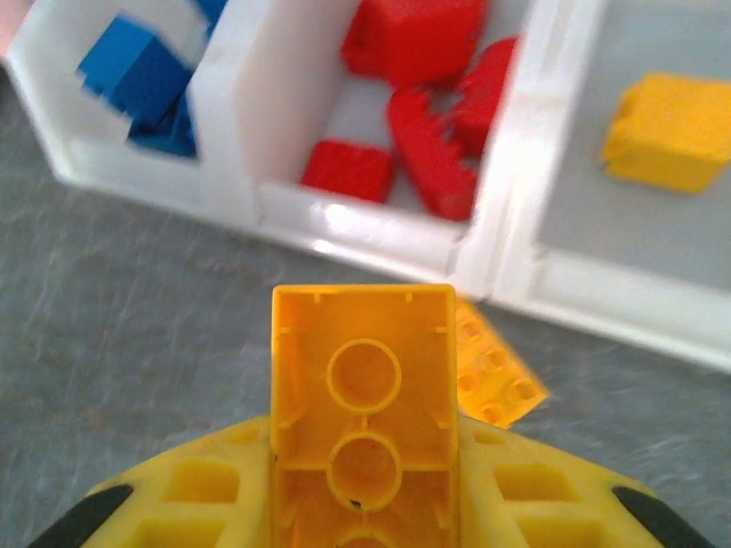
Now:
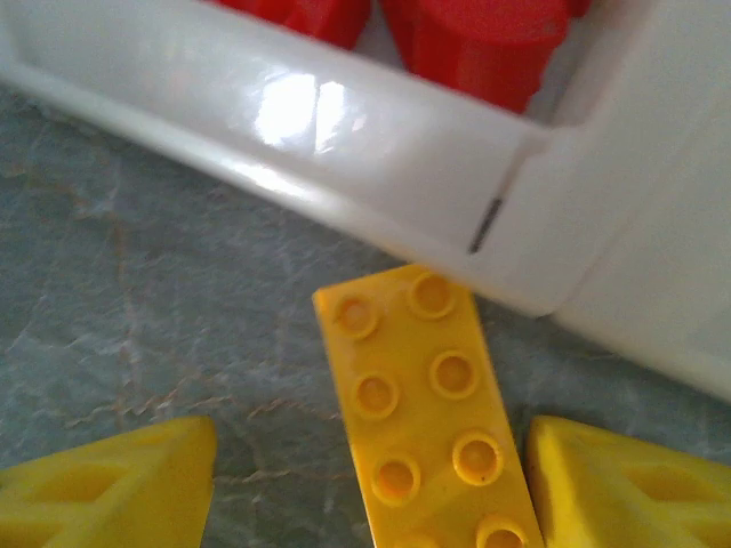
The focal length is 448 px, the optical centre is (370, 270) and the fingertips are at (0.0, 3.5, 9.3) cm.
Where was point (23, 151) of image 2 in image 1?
[234, 257]
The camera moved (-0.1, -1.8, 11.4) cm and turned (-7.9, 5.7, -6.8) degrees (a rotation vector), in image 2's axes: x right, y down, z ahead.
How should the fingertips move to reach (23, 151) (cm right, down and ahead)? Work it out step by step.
Same point in image 1: (234, 257)
Lens distortion: small
Without the rotation = (234, 257) rotated by (7.9, -5.7, 6.8) degrees = (187, 173)
Disparity in x = 187 - 23 = 164 px
Pixels from centre = 187 - 370 = -183 px
Depth = (focal length * move right - pixels from centre * move ahead) / disparity = (448 * (-0.1) - (-183) * 11.4) / 164 = (-44.8 - (-2086.2)) / 164 = 2041.4 / 164 = 12.4 cm
Right of the camera = (x - centre x) * depth / focal length = (23 - 370) * 12.4 / 448 = -9.6 cm
Down from the camera = (y - centre y) * depth / focal length = (151 - 270) * 12.4 / 448 = -3.3 cm
Offset = (right, down, depth) - fingertips = (-9.6, -3.3, 12.4) - (0.0, 3.5, 9.3) = (-9.6, -6.8, 3.1) cm
If I closed now, would that point be between the fingertips? no
